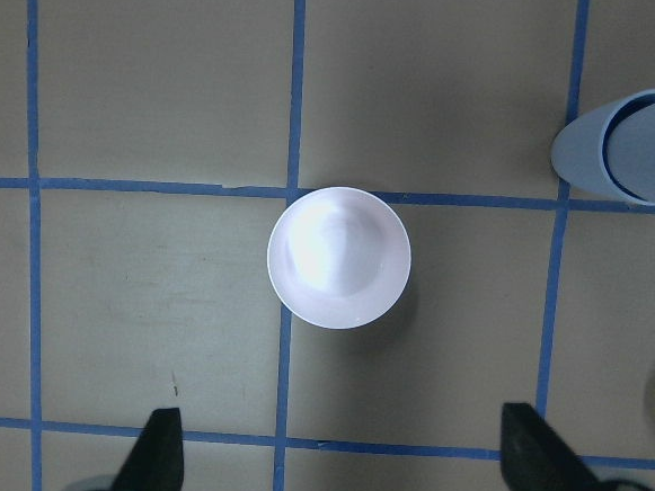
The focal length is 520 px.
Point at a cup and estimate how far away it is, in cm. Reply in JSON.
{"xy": [337, 252], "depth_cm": 47.0}
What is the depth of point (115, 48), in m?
0.462
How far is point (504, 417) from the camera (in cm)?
14.4
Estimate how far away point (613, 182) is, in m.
0.363
